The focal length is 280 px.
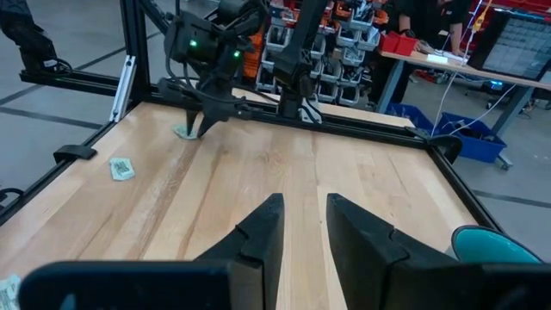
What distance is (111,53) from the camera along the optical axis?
114.41 inches

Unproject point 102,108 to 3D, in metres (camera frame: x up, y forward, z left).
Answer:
(0.363, 2.132, 1.353)

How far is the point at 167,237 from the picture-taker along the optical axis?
37.1cm

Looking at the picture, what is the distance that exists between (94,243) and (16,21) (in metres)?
0.505

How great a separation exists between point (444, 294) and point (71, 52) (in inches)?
137.42

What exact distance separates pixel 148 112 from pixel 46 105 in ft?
6.674

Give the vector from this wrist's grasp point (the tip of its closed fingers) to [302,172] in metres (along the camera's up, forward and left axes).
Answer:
(-0.014, 0.431, -0.039)

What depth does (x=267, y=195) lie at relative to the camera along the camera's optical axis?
0.470 metres

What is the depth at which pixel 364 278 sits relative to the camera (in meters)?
0.070

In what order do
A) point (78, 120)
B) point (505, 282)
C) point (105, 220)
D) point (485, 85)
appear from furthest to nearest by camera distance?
point (485, 85)
point (78, 120)
point (105, 220)
point (505, 282)

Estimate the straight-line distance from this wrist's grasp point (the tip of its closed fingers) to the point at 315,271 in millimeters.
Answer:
294

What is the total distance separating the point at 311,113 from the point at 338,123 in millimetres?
85

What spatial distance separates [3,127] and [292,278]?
2.303m

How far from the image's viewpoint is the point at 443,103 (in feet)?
10.537

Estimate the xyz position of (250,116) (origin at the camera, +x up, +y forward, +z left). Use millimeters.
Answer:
(85, 605, 58)

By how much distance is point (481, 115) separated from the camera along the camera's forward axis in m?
2.784

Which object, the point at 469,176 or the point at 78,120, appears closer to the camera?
the point at 78,120

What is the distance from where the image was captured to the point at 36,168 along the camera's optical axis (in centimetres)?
153.9

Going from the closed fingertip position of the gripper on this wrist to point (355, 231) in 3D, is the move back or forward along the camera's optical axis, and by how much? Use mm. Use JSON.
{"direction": "back", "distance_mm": 35}

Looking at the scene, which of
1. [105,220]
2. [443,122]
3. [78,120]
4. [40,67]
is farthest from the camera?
[443,122]

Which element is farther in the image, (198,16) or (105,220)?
(198,16)

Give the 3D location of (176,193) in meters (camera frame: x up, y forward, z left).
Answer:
(-0.059, 0.439, 0.160)

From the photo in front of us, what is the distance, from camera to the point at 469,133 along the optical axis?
2.558 m

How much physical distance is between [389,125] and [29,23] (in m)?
0.848

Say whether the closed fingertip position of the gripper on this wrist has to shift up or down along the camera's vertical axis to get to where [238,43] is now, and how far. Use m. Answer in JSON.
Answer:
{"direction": "up", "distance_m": 0.211}

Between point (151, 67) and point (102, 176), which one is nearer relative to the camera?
point (102, 176)

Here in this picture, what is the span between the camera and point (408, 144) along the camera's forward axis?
2.283 ft
